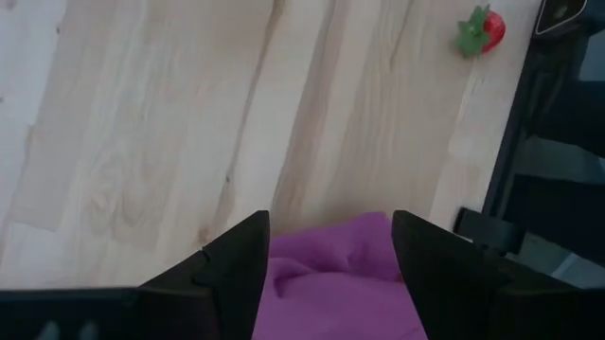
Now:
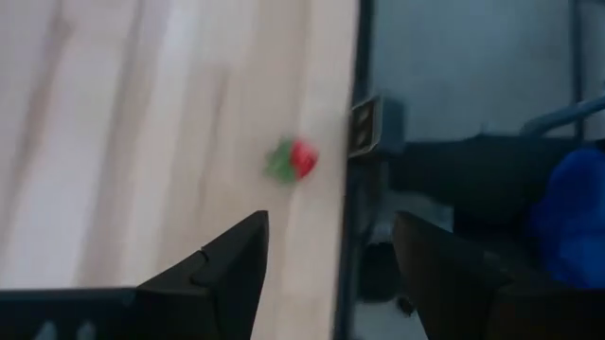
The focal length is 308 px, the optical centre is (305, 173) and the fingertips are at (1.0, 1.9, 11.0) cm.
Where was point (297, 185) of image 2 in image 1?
[480, 59]
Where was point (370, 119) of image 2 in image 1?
out of view
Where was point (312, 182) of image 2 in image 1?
[498, 54]
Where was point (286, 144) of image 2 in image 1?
[481, 11]
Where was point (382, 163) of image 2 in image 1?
[580, 37]
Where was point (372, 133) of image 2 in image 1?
[578, 2]
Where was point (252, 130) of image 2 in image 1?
[448, 4]
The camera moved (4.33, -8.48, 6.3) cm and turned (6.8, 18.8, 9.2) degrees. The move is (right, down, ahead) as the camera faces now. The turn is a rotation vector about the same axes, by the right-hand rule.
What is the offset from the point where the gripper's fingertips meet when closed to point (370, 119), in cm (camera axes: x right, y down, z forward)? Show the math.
Same point in image 1: out of view, so can't triangulate
Estimated depth ≈ 23.7 cm
Right of the camera = (x - centre x) * depth / focal length = (370 - 305) * 23.7 / 308 = 5.0 cm
Down from the camera = (y - centre y) * depth / focal length = (119 - 173) * 23.7 / 308 = -4.2 cm
From the fingertips = (right, down, depth) - fingertips = (5.0, -4.2, 23.7) - (1.0, 1.9, 11.0) = (4.0, -6.1, 12.7) cm
Is that point where the fingertips would close? no
